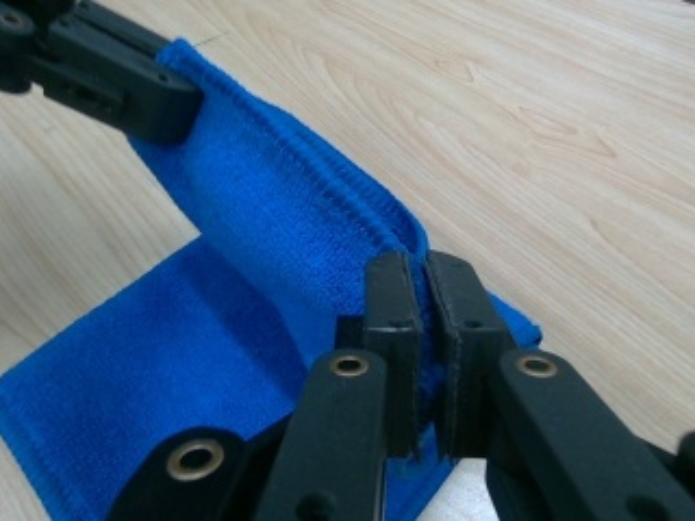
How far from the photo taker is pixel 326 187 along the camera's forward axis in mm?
104

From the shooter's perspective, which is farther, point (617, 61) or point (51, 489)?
point (617, 61)

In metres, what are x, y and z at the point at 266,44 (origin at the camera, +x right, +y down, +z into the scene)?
(-0.057, -0.153, 0.336)

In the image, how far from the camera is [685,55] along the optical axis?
0.30 meters

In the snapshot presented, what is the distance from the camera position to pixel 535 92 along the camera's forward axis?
0.928 ft

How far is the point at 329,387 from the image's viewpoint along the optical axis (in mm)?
64

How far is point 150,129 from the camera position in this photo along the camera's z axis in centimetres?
14.0

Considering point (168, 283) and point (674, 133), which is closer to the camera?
point (168, 283)

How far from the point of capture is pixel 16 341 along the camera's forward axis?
0.21 metres

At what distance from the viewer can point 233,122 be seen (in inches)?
5.00

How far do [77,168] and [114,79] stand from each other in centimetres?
16.2

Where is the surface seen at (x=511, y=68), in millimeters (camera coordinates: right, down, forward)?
(107, -125, 300)

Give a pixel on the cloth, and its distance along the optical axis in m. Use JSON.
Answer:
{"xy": [272, 229], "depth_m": 0.111}

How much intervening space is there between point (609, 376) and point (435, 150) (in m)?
0.14

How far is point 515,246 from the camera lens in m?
0.22

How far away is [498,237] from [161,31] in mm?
296

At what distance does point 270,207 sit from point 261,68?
239 mm

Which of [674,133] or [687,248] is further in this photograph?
[674,133]

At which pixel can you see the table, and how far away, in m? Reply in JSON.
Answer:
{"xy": [617, 142], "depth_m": 0.253}
